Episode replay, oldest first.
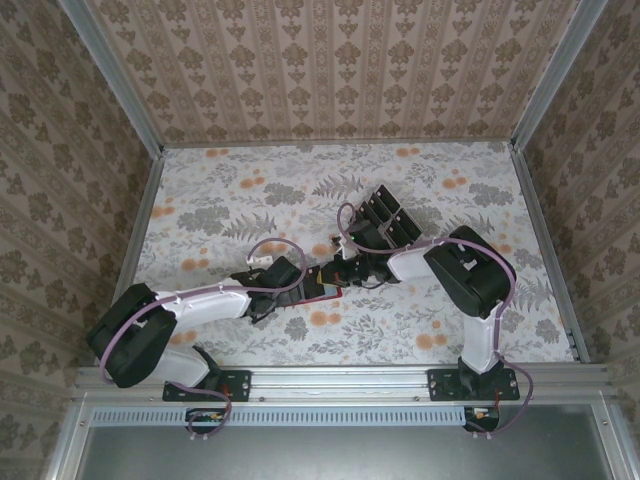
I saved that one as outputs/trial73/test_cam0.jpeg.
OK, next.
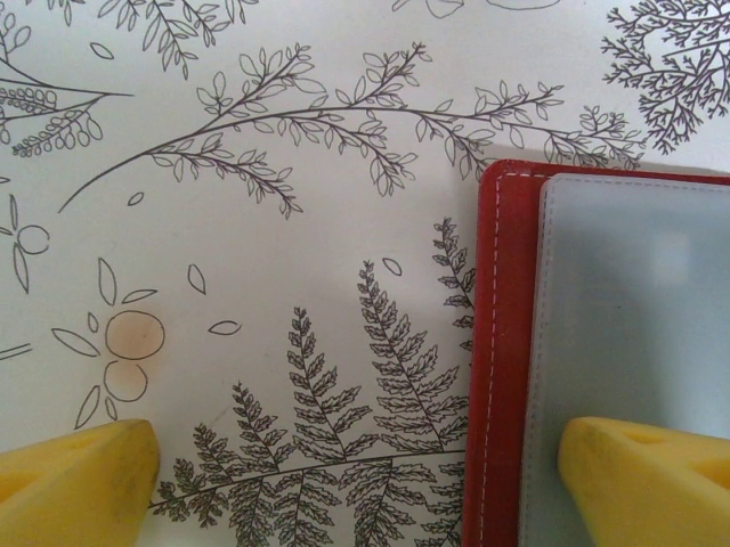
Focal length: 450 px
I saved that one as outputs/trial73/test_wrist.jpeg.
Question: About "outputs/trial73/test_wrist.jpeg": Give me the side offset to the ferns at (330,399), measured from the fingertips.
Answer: Just about 0.010 metres left.

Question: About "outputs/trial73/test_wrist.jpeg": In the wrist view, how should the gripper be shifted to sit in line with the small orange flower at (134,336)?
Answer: Slide 0.053 metres left and 0.018 metres up.

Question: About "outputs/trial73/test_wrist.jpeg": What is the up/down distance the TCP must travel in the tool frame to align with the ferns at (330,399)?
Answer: That's 0.005 metres up, gripper frame.

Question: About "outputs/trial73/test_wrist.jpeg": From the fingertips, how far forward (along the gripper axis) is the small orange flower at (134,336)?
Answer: Around 0.011 metres to go.

